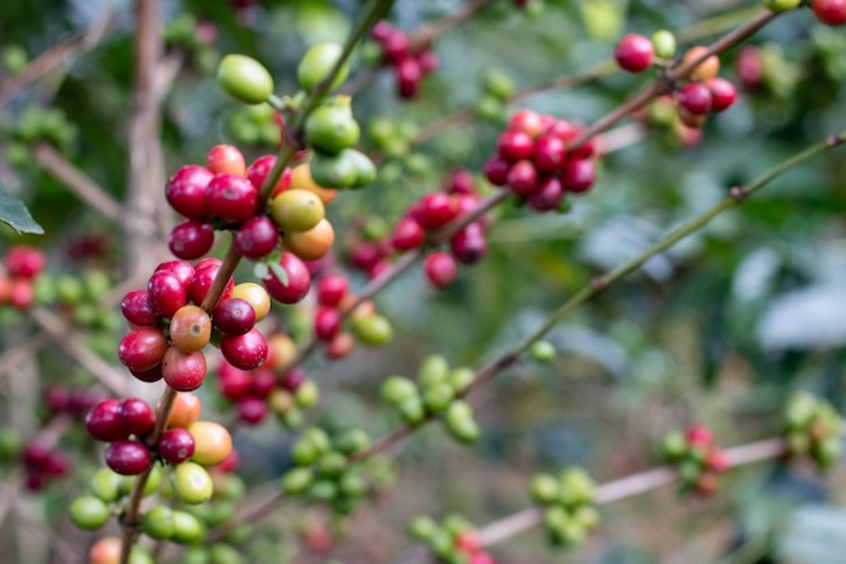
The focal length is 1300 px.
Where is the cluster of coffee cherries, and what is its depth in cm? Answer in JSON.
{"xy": [243, 210], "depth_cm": 34.7}
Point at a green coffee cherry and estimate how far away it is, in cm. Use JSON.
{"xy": [331, 129], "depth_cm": 33.0}
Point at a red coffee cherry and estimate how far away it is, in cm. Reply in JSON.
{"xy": [189, 191], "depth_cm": 35.5}
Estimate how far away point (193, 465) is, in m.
0.407
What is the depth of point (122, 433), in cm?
40.5
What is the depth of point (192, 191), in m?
0.355
